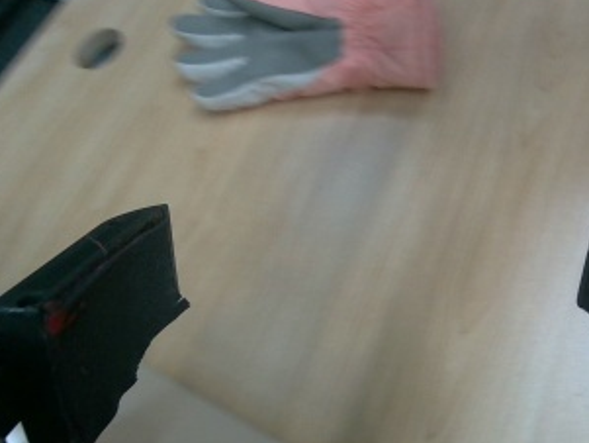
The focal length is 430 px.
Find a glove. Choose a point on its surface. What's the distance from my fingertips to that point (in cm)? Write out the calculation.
Where the fingertips would meet: pixel (374, 238), depth ≈ 11.4 cm
Glove: pixel (319, 38), depth ≈ 29.8 cm
Ahead = object depth - fingertip depth = 29.8 - 11.4 = 18.4 cm
Right of the fingertips ≈ -2.3 cm
Down from the fingertips ≈ -12.8 cm
Straight-line distance = sqrt(ahead^2 + right^2 + down^2) = sqrt(18.4^2 + (-2.3)^2 + (-12.8)^2) = 22.5 cm
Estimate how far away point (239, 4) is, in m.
0.32
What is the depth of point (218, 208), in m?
0.31
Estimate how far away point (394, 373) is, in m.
0.24
